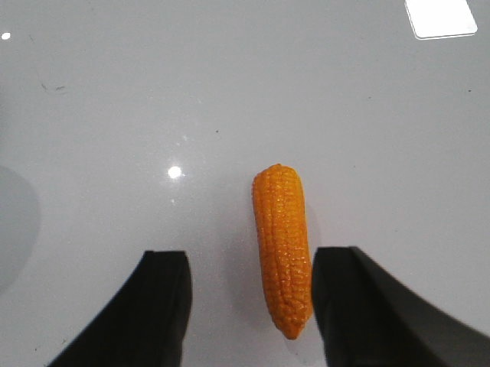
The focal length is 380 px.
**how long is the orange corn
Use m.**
0.136

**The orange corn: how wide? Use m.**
0.039

